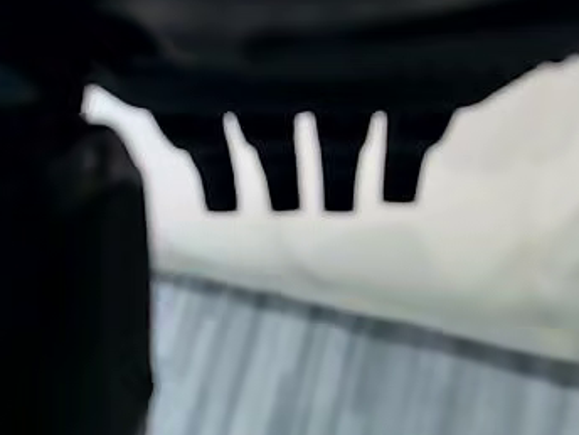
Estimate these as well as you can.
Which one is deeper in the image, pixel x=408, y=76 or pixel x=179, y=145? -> Pixel x=179, y=145.
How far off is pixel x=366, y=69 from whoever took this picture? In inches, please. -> 2.4 in.
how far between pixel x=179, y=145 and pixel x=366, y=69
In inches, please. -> 2.4 in.
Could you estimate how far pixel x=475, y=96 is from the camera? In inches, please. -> 2.8 in.
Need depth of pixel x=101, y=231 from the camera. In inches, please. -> 2.6 in.
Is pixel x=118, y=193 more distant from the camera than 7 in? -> Nope.
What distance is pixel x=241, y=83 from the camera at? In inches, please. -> 2.6 in.
